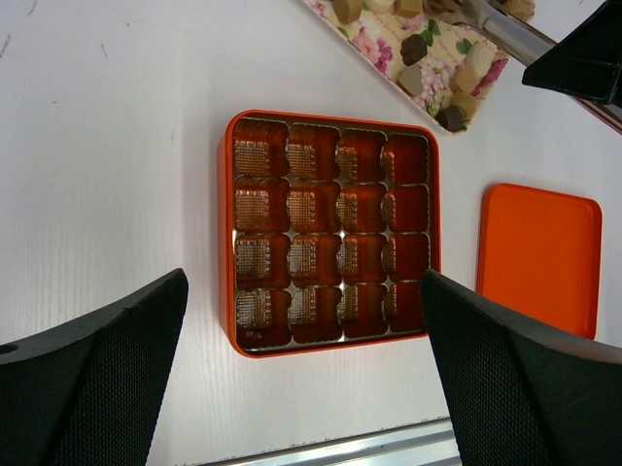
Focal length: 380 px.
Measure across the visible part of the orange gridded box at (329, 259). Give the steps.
Physical size ≈ 17.9 cm
Opposite edges: (328, 118), (330, 348)
Size in the image = √((330 - 328)² + (348 - 118)²) = 230 px
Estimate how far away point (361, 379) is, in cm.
36.2
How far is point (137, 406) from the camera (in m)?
0.11
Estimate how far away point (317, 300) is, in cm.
32.7
